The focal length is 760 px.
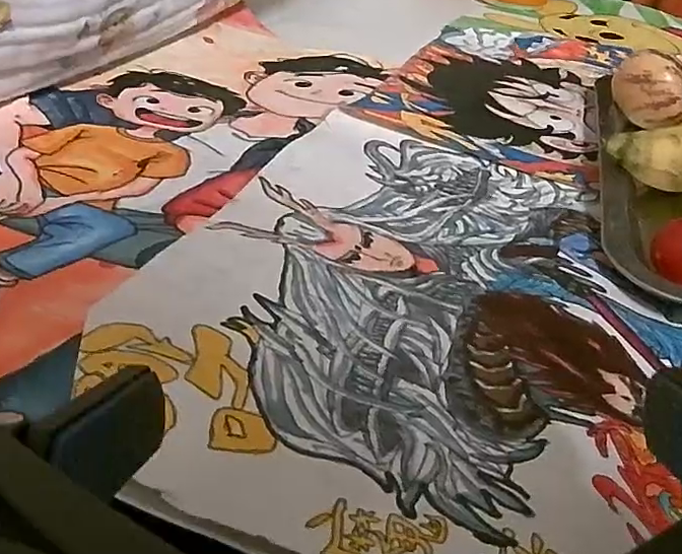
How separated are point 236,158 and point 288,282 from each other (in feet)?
0.368

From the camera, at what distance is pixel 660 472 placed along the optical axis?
18.8 cm

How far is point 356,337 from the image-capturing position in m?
0.235

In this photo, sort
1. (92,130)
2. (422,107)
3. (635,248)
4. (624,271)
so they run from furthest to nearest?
(422,107)
(92,130)
(635,248)
(624,271)

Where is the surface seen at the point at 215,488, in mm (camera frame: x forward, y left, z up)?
(176, 30, -51)

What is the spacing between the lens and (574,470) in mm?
182

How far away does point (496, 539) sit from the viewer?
0.162 meters

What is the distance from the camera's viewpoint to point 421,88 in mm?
465

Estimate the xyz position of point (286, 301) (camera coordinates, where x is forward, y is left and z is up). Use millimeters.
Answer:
(248, 18, -8)

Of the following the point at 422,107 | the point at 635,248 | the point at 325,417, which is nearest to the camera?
the point at 325,417

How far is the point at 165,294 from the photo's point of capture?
24.3cm

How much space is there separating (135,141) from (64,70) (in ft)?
0.206

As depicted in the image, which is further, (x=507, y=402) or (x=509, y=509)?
(x=507, y=402)

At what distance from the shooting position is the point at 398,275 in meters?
0.275

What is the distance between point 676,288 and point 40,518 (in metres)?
0.246

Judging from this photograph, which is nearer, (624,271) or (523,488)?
(523,488)

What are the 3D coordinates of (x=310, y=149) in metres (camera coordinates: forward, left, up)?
(0.349, 0.015, 0.059)

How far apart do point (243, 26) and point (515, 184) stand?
0.251 m

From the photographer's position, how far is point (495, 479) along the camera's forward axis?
0.179 metres

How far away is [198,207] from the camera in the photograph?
306 millimetres

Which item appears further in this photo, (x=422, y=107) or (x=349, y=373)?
(x=422, y=107)

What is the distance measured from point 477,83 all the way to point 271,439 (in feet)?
1.186

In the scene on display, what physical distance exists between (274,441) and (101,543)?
120mm
